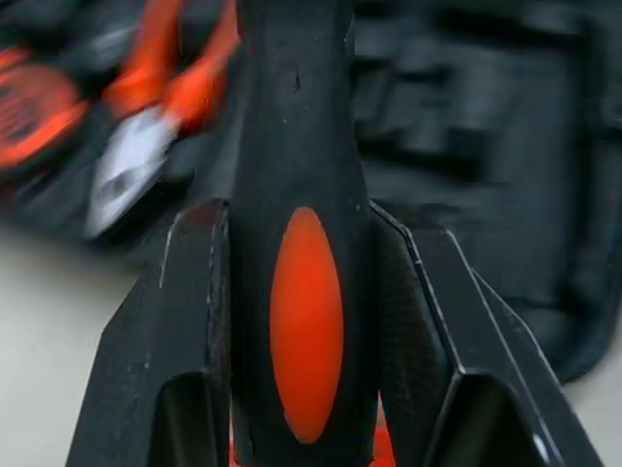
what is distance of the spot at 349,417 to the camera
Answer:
7.5cm
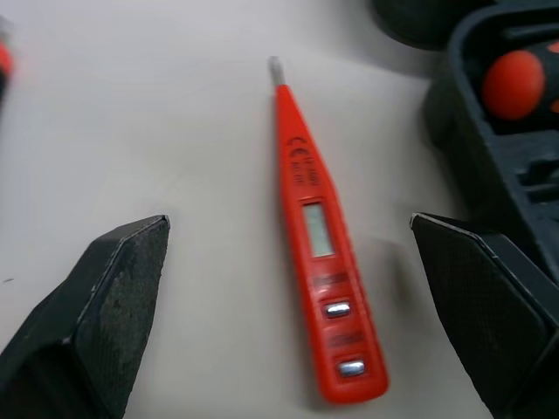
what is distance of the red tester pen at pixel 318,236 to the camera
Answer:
10.0cm
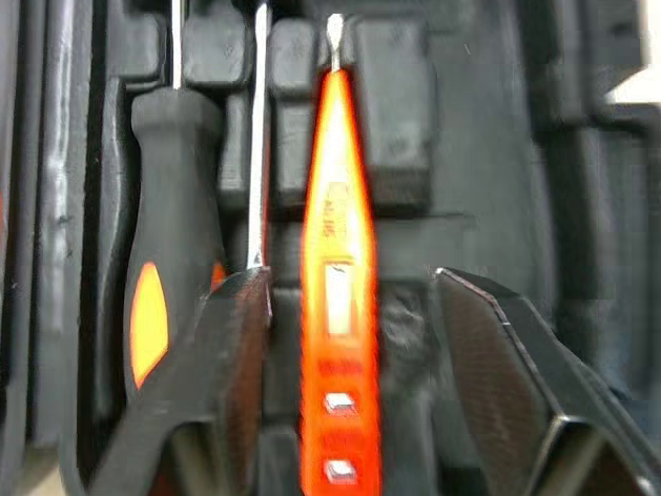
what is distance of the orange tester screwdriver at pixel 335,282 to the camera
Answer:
9.9cm
